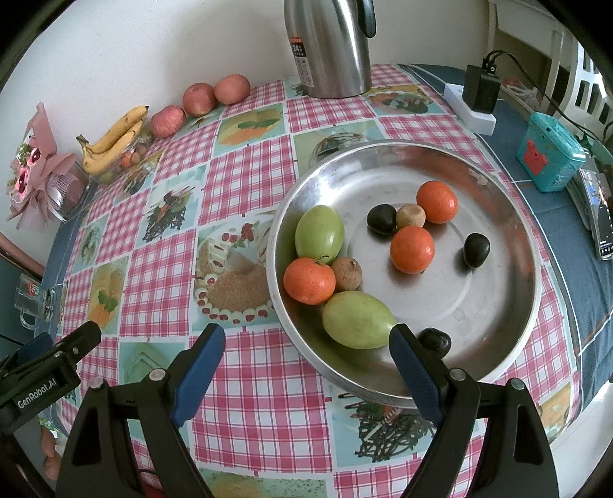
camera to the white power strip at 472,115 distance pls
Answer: 8.4 in
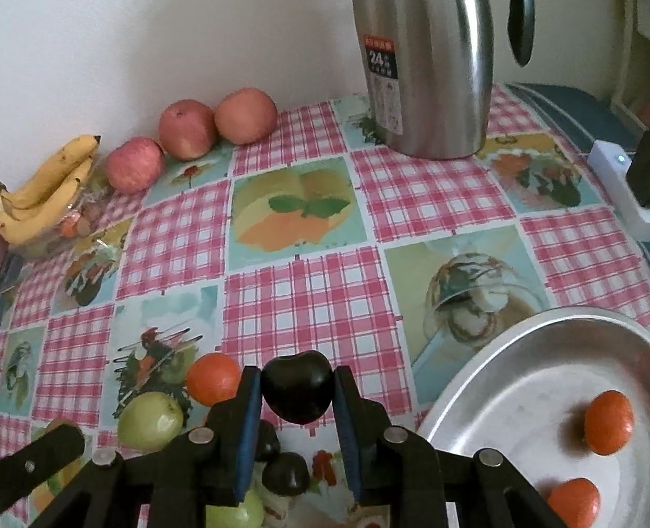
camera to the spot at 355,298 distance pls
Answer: 8.6 in
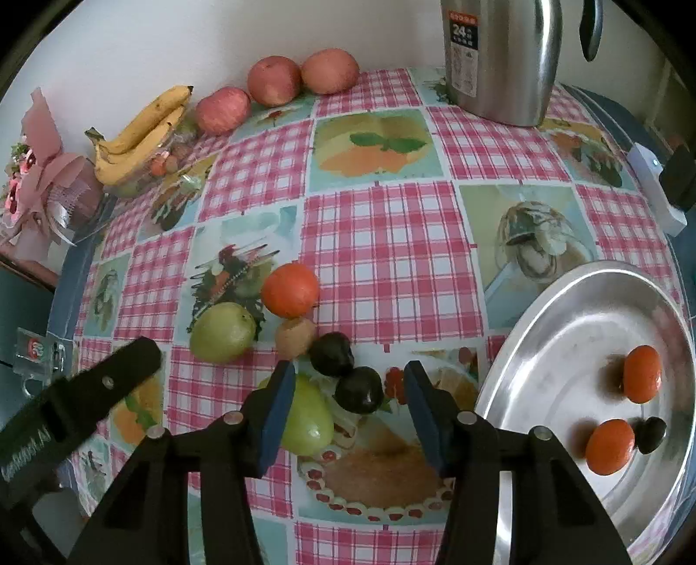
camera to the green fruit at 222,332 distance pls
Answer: 5.9 in
